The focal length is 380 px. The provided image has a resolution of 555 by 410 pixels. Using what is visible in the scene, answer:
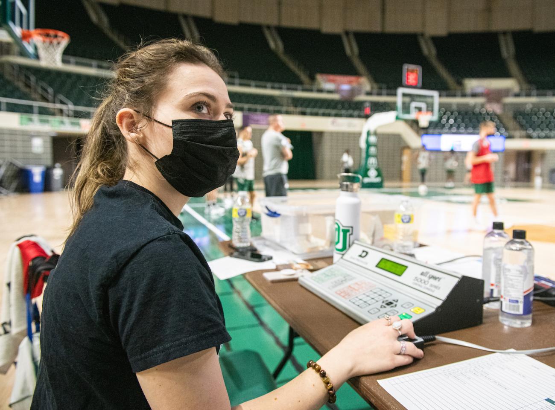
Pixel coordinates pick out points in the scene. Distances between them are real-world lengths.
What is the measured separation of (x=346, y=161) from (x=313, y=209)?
1150 cm

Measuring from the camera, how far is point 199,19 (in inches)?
678

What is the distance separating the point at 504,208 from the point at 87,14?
55.7 ft

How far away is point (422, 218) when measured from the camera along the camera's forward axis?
6.56 metres

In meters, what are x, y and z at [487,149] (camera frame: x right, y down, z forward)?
(2.89, -0.76, 5.29)

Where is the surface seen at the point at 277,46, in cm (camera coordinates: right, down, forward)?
(1, -795, 1920)

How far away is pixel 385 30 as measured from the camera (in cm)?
1814

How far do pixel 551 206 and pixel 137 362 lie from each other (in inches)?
413

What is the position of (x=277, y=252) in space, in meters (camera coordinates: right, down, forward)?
(0.00, 0.21, 1.68)

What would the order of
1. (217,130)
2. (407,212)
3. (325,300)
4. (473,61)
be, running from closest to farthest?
(217,130) → (325,300) → (407,212) → (473,61)

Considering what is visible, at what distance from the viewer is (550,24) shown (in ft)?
54.9

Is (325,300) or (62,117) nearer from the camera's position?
(325,300)

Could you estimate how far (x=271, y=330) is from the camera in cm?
227

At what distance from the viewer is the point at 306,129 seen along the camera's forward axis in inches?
676

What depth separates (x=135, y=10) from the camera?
16.4 metres

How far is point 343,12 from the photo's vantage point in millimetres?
17734

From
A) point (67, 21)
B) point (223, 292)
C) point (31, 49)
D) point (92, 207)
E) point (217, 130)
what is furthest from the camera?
point (67, 21)

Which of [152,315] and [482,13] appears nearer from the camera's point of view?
[152,315]

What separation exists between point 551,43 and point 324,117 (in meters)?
11.7

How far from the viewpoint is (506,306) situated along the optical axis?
901 mm

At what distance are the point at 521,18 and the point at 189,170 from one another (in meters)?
21.3

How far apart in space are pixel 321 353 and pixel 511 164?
72.6 ft

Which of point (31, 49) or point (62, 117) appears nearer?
point (31, 49)
